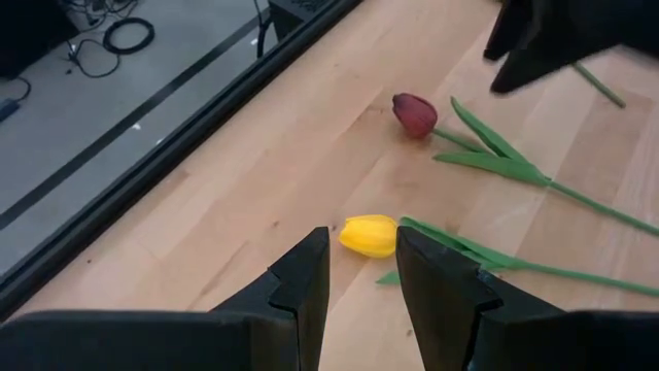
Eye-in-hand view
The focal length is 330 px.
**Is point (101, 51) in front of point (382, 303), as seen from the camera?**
no

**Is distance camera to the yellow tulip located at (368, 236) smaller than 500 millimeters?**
yes

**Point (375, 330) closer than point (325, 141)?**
yes

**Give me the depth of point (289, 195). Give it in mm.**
313 millimeters

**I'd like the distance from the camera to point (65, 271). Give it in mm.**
291 millimeters

